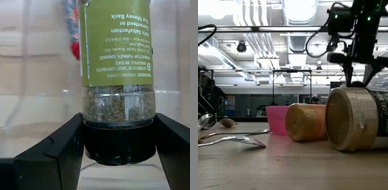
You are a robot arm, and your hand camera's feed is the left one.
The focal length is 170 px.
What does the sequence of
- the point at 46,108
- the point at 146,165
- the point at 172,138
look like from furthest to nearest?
the point at 46,108, the point at 146,165, the point at 172,138

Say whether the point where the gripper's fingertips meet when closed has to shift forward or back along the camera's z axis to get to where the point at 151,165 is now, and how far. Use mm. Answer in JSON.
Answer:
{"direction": "forward", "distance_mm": 102}

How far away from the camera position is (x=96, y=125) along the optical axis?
0.088m

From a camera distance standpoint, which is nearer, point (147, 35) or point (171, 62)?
point (147, 35)

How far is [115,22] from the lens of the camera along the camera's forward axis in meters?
0.086

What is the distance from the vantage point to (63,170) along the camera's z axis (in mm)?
66

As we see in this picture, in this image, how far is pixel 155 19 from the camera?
8.70 inches

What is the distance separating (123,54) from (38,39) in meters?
0.193

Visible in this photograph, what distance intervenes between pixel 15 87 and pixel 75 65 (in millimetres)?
91

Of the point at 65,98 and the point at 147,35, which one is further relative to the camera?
the point at 65,98

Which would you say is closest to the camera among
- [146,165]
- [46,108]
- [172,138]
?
[172,138]

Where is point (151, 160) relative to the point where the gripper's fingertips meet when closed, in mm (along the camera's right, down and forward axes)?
(53, 64, 103)

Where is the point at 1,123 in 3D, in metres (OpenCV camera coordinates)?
(-0.128, 0.039, 0.244)

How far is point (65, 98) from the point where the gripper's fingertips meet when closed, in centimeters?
13.8

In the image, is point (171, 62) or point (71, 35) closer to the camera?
point (171, 62)

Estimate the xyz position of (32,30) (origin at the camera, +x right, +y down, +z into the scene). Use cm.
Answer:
(-8.7, -9.1, 24.7)

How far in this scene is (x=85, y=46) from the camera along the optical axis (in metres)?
0.094

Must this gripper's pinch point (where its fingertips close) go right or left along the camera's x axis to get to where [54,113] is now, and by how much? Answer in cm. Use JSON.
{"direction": "left", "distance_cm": 7.2}

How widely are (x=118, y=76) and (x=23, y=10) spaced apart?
0.758 ft

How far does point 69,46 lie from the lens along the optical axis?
0.237m

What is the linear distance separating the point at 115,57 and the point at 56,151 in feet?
0.169

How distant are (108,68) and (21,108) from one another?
0.191 meters

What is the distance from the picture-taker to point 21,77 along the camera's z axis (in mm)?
245

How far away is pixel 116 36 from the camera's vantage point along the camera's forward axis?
0.283 ft

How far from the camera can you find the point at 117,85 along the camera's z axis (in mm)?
86

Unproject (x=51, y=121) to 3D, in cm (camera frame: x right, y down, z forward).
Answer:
(-5.8, 3.5, 23.4)

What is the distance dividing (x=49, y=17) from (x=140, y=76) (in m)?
0.206
